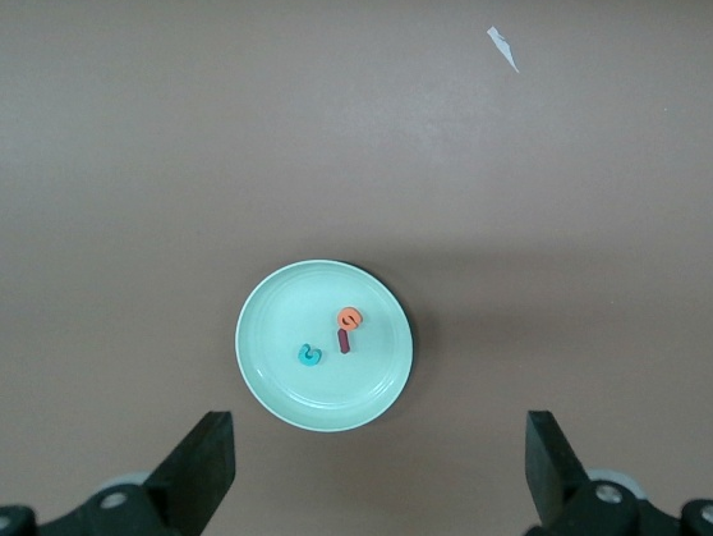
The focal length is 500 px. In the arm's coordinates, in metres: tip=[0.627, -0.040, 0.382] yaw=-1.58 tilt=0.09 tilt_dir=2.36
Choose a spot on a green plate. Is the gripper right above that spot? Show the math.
Green plate: at (290, 311)
Spot straight below the gripper: (427, 236)
Gap right in the picture ≈ -0.156 m
Gap up in the picture ≈ -0.083 m
Picture right, in the arm's axes = (cos(yaw), sin(yaw)) = (cos(-1.58), sin(-1.58)) = (-0.009, -1.000)
Picture up, in the arm's axes = (-sin(yaw), cos(yaw)) = (1.000, -0.009)
Move = gap right × picture right + gap up × picture up = -0.156 × (-0.009, -1.000) + (-0.083) × (1.000, -0.009) = (-0.082, 0.157) m
Goal = tip + move = (0.627, -0.040) + (-0.082, 0.157) = (0.545, 0.117) m
Distance to move = √((-0.082)² + 0.157²) = 0.177 m
Lined up (within 0.02 m)? 0.177 ≥ 0.02, so no
